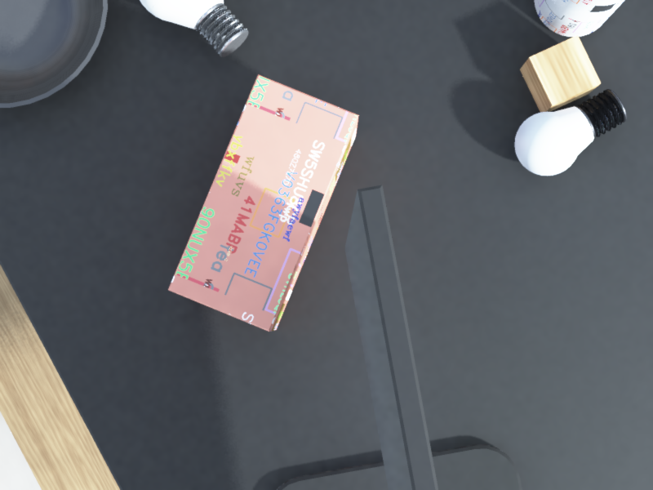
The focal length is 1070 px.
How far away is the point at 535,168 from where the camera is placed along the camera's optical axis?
70.3 centimetres

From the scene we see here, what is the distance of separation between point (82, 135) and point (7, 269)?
104 millimetres

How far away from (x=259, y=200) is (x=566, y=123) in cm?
20.7

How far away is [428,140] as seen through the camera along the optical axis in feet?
2.405

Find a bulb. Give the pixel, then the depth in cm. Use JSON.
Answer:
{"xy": [566, 133], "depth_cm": 69.2}

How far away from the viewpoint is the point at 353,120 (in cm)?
65.5

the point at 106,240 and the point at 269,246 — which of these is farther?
the point at 106,240

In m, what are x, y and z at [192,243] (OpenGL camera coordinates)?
(-0.082, 0.001, -0.650)

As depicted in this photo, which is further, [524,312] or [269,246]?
[524,312]

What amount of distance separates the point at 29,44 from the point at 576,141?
0.375 metres

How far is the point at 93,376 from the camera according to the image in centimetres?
72.4

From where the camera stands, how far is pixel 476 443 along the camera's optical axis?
720 mm

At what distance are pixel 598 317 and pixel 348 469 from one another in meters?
0.197

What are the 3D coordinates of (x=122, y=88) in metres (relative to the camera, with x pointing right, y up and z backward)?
(-0.140, 0.107, -0.736)

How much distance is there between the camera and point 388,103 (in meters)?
0.735

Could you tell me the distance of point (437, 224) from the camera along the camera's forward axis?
2.392ft

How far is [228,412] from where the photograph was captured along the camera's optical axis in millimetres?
722

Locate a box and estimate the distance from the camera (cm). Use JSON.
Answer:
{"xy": [265, 204], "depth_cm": 65.2}
